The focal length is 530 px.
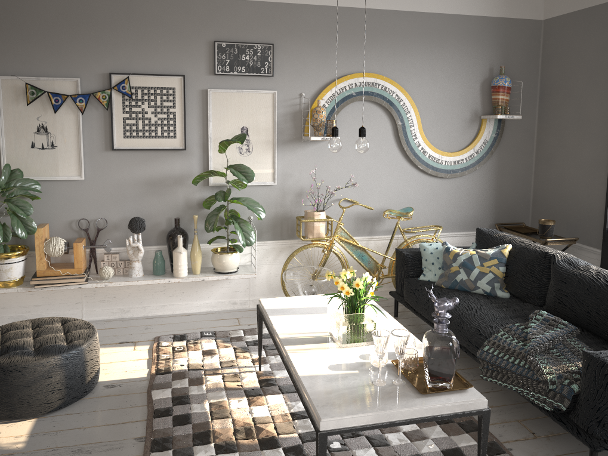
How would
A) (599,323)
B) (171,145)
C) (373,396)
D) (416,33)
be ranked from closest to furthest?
(373,396)
(599,323)
(171,145)
(416,33)

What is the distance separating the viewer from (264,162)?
450 cm

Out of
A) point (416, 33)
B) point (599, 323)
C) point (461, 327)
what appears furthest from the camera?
point (416, 33)

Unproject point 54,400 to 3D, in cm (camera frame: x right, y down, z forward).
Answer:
(-137, 95, 298)

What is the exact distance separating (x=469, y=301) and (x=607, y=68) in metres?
2.30

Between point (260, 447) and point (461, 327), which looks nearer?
point (260, 447)

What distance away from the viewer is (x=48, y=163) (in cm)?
409

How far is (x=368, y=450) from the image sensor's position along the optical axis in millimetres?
2689

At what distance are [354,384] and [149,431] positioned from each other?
1219 millimetres

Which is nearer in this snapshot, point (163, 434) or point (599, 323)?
point (163, 434)

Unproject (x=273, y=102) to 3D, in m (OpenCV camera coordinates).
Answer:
(-0.26, -1.07, 4.42)

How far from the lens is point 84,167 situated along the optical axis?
418 centimetres

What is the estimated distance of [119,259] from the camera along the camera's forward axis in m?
4.28

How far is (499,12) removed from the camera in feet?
15.7

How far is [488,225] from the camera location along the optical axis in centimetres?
518

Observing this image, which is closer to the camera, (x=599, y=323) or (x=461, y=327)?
(x=599, y=323)

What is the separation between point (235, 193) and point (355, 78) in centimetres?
145

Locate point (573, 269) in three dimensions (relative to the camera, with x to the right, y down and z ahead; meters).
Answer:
(1.68, 0.26, 3.31)

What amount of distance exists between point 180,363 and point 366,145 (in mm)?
1989

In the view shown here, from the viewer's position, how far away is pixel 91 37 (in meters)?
4.00

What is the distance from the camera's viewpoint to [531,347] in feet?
9.23

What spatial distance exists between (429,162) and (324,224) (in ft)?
3.93

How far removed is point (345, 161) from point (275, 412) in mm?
2393
